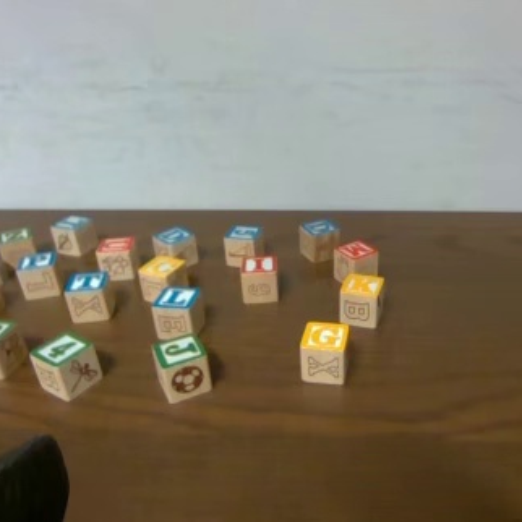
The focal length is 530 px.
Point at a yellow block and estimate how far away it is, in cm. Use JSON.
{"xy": [323, 338], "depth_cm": 35.5}
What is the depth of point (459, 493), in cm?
28.3
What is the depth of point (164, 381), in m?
0.337
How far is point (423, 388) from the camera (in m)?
0.356
